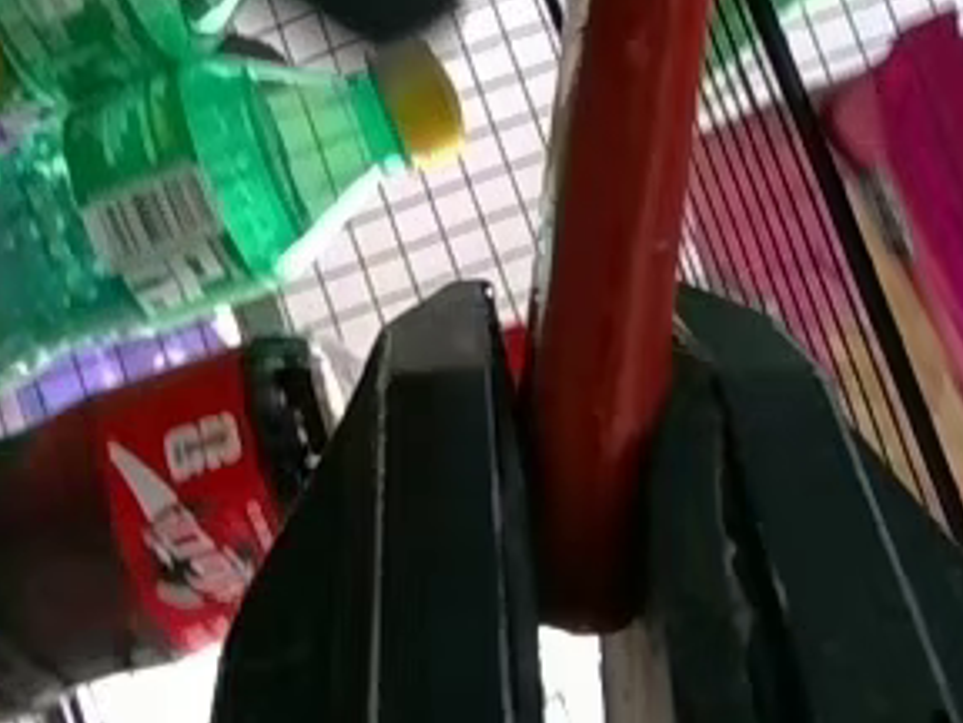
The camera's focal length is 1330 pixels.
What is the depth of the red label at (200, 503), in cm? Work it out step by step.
True span ≈ 3.1 cm
Opposite edges: (115, 525), (268, 486)
Apparent span = sqrt((268 - 115)^2 + (525 - 486)^2) = 158 px
Distance = focal length * true span / apparent span = 1330 * 3.1 / 158 = 26.1 cm
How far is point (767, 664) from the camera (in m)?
0.06
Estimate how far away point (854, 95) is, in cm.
19.9
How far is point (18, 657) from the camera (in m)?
0.26
